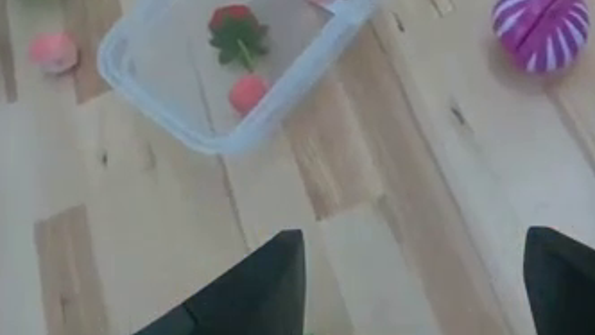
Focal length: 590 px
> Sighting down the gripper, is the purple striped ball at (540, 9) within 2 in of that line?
No.
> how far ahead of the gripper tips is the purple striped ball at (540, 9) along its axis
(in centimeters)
23.0 cm.
